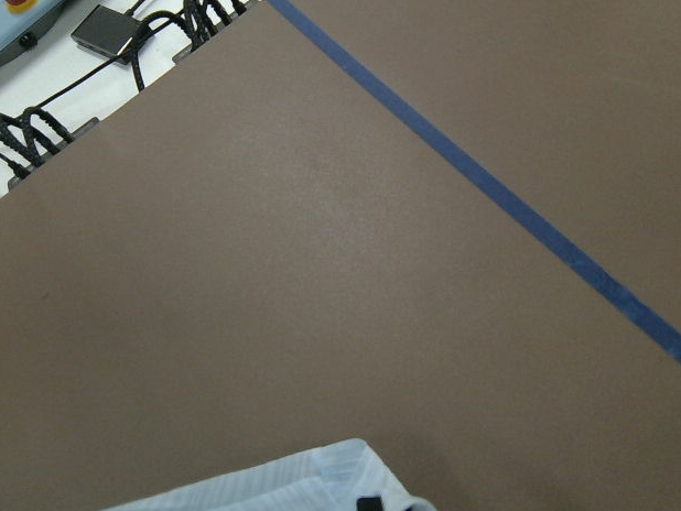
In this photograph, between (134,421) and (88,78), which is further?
(88,78)

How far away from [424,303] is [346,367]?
0.048 metres

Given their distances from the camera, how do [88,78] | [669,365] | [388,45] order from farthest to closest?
1. [88,78]
2. [388,45]
3. [669,365]

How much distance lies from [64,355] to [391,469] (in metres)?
0.177

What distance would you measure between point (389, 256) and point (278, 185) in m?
0.076

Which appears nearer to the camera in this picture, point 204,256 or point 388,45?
point 204,256

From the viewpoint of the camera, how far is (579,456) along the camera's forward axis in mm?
207

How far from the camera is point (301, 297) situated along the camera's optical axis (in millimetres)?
254

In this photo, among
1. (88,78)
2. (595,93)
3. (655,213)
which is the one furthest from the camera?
(88,78)

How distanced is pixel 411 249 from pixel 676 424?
0.132 meters

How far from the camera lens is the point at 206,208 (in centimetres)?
28.4

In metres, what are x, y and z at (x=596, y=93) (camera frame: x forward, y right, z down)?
(0.268, 0.135, -0.086)

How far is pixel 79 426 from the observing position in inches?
9.80

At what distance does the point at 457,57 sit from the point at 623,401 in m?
0.199

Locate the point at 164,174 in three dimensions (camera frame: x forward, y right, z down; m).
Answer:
(0.298, -0.103, -0.047)

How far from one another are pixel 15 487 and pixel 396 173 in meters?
0.243

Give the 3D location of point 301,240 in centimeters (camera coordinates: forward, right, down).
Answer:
(26.6, -2.0, -0.8)

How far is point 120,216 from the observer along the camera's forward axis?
0.292 meters

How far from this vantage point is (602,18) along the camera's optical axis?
0.286m

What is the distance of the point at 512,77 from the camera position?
0.922ft

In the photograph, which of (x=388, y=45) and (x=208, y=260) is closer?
(x=208, y=260)

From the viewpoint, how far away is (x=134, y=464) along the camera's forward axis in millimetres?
237

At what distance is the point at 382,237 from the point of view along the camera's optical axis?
25.9 cm
